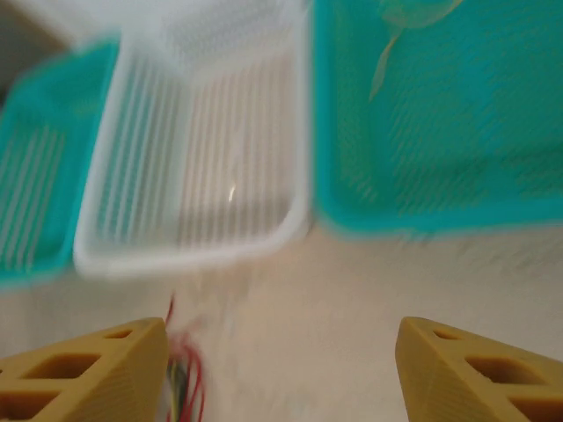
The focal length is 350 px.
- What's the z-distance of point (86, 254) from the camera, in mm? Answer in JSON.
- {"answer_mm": 354}
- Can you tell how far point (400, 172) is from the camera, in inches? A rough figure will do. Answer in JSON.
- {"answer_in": 13}
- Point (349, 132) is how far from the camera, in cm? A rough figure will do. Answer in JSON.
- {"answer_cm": 30}
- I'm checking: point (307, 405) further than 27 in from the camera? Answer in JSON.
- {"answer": false}
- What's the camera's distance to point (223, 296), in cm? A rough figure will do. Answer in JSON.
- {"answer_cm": 39}
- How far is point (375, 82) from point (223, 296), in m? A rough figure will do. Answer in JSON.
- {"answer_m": 0.29}
